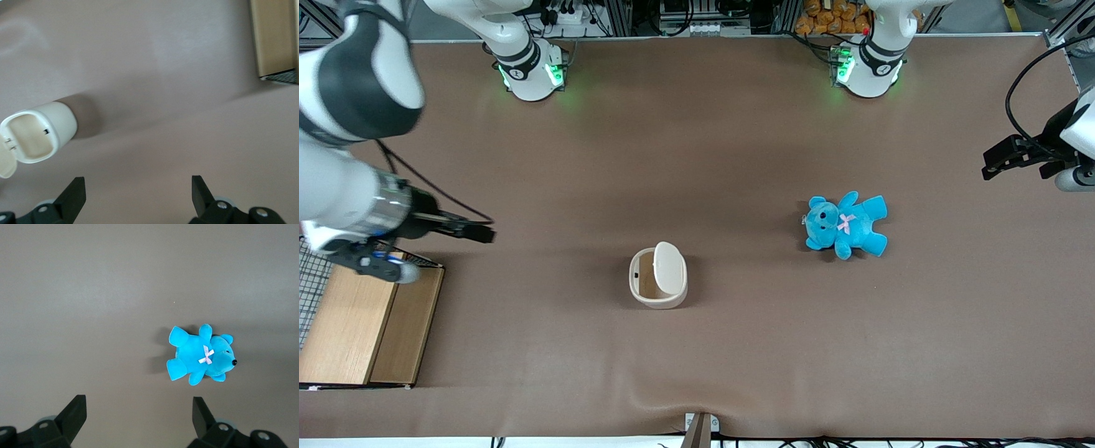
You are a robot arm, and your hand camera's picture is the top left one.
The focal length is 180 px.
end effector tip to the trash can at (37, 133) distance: 428 mm
